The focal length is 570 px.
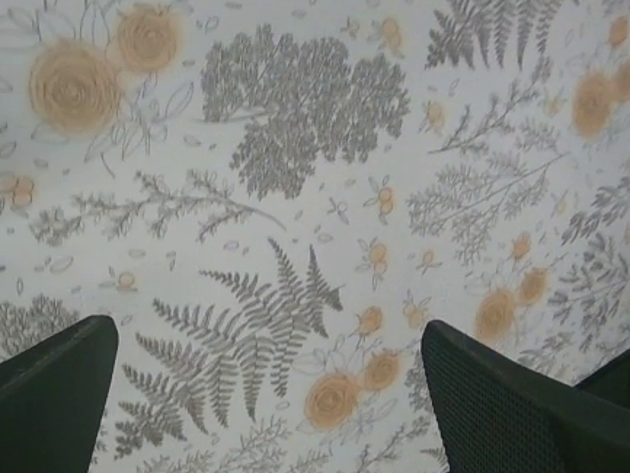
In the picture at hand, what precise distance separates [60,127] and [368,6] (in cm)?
17.9

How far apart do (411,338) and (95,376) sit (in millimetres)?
288

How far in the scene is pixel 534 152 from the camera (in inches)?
16.46

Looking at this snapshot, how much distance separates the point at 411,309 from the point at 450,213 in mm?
69

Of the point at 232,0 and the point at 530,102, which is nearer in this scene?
the point at 232,0

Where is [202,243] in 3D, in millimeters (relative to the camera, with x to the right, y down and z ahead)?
(-59, 4, 297)

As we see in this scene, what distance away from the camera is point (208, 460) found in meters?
0.33

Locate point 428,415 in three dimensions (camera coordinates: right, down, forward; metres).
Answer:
(0.082, 0.130, 0.416)

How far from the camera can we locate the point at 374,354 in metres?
0.38

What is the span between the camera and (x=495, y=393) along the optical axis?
0.10m

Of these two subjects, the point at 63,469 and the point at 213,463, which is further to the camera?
the point at 213,463

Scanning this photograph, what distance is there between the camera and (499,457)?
9.9 centimetres

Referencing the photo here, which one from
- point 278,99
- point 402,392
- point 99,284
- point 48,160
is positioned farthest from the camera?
point 402,392

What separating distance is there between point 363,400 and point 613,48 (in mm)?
315

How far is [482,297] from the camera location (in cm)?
42.0

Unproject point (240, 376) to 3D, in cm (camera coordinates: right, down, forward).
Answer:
(-4.3, 8.1, 32.5)

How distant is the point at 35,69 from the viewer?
240 mm

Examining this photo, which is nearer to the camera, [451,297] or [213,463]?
[213,463]

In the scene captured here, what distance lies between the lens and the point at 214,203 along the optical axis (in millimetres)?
296

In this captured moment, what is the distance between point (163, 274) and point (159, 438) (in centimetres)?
9.4

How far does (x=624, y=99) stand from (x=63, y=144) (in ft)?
1.36

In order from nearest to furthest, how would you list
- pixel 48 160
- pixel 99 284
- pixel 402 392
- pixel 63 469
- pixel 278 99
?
pixel 63 469 < pixel 48 160 < pixel 99 284 < pixel 278 99 < pixel 402 392

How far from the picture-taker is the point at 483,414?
106 millimetres
